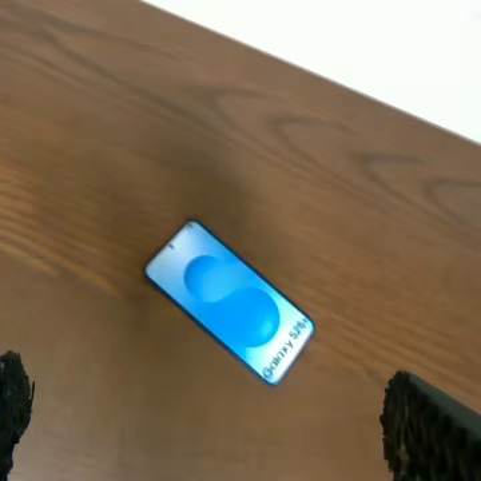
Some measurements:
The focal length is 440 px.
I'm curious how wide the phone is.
About 7 cm.
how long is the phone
Best guess, 16 cm.
